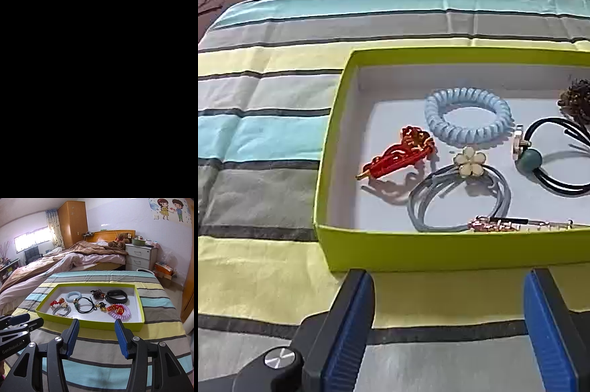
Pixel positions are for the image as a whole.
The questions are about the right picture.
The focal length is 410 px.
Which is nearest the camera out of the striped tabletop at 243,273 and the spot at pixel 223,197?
the striped tabletop at 243,273

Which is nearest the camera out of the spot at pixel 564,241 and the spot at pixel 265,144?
the spot at pixel 564,241

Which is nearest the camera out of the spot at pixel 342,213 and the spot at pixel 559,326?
the spot at pixel 559,326

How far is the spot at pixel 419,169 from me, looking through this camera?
23.3 cm

